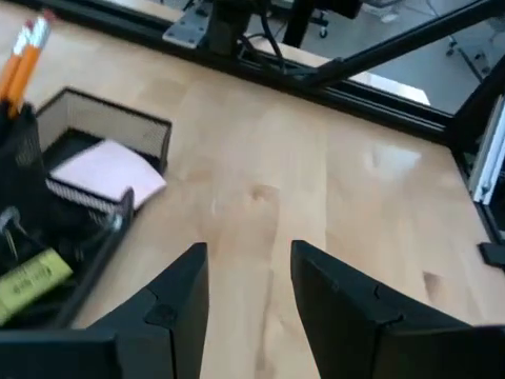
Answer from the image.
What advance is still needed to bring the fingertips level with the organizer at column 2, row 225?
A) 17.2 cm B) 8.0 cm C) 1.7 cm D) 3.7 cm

B

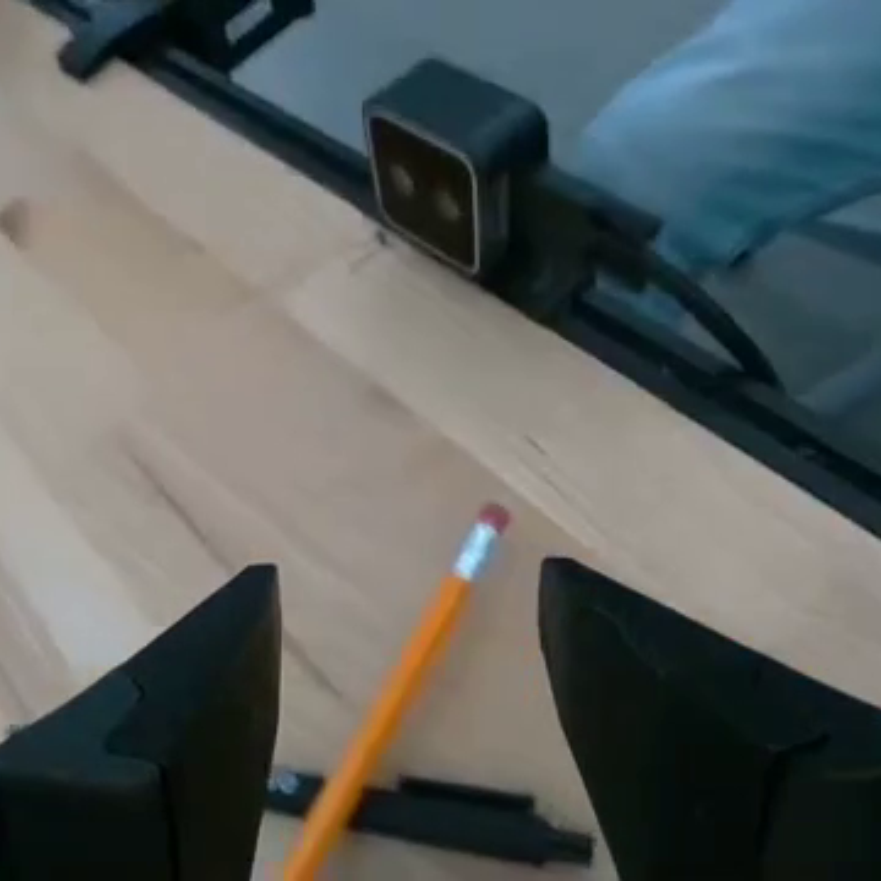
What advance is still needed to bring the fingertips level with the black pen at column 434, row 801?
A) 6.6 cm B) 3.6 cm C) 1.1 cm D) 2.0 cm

B

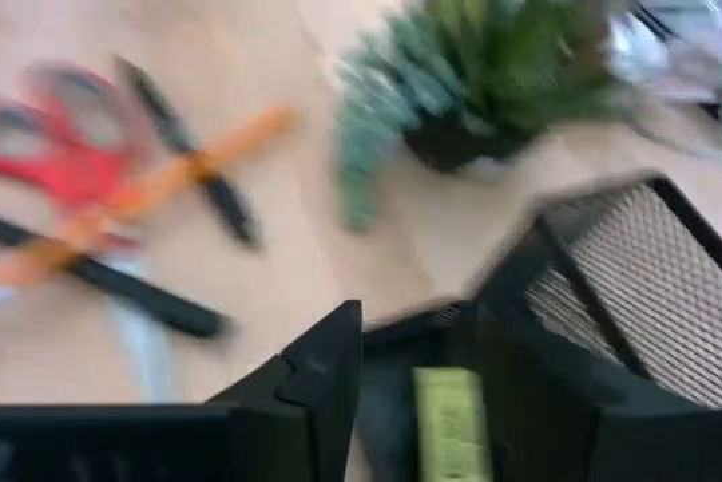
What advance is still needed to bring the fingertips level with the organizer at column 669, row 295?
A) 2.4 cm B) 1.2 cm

A

